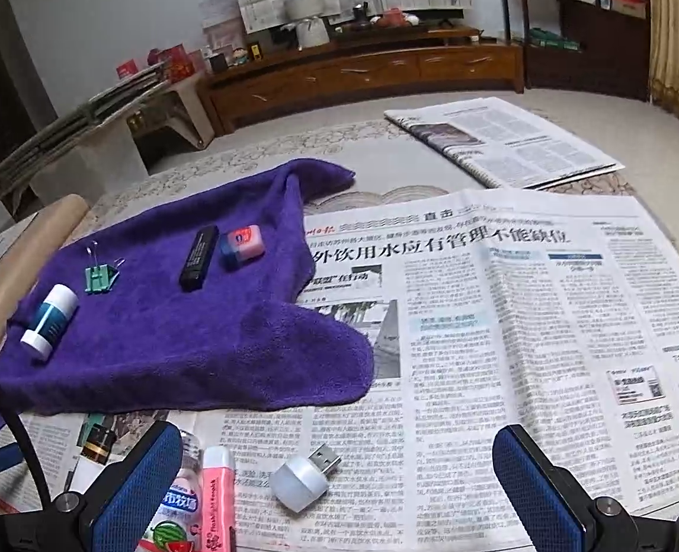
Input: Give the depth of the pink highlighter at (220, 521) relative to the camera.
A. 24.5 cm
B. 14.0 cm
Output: B. 14.0 cm
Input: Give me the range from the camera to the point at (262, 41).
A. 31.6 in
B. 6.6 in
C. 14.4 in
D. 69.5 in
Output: D. 69.5 in
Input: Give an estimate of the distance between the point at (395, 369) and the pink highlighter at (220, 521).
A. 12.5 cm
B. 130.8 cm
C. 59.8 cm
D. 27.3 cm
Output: A. 12.5 cm
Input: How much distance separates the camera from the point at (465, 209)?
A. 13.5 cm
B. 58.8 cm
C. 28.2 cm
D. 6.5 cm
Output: C. 28.2 cm
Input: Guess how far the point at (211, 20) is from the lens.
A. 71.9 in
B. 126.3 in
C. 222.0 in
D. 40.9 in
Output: A. 71.9 in
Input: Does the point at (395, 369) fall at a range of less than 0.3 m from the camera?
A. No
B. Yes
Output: B. Yes
